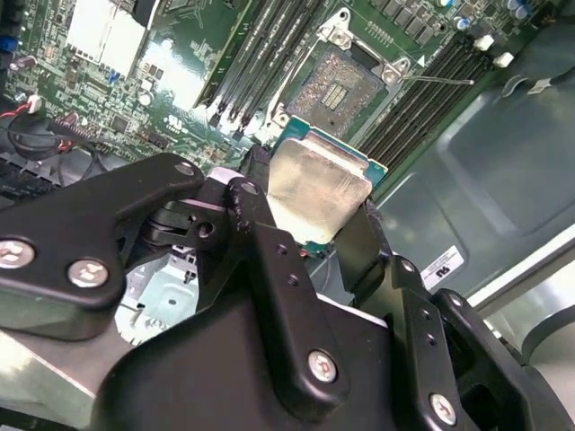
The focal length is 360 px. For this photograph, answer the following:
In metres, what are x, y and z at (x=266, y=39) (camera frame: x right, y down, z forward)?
(-0.013, -0.122, 0.247)

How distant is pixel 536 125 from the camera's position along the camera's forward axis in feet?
0.705

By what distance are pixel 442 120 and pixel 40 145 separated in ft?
1.060

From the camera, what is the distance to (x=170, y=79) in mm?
266

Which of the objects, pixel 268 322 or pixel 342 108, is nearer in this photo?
pixel 268 322

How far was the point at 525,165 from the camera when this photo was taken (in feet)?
0.681

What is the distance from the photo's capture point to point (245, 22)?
224mm

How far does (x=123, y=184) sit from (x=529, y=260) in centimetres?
17.7

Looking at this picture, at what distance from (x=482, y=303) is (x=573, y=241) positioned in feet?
0.167

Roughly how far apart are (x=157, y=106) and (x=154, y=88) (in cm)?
1.4

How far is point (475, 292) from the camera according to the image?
0.183 metres

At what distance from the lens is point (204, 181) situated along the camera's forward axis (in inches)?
4.50

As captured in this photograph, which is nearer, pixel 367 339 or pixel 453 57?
pixel 367 339

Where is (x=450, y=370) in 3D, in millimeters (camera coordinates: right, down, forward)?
(37, 35, 78)

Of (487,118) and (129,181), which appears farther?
(487,118)

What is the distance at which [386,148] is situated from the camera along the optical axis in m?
0.294

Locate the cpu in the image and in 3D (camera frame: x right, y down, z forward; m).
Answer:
(319, 184), at (0.013, -0.012, 0.142)

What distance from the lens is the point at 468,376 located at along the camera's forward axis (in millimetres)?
95
